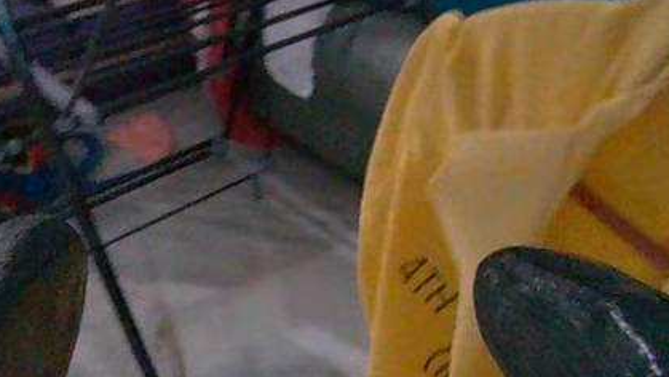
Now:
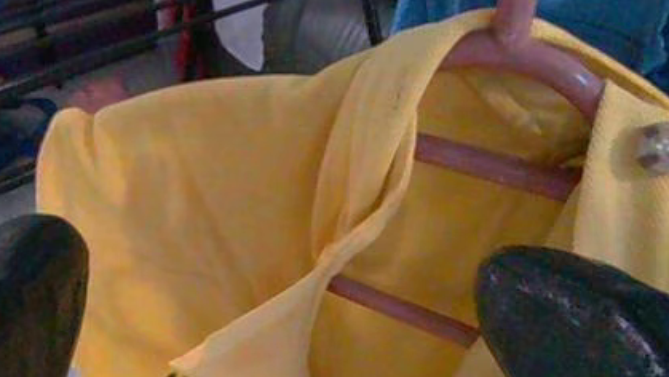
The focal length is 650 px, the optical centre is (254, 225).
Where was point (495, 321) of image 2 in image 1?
on the gripper
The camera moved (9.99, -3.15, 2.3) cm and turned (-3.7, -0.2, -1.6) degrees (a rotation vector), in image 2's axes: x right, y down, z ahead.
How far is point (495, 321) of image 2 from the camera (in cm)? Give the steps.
Same point in image 1: it moves with the camera, so can't triangulate
Depth ≈ 9.9 cm
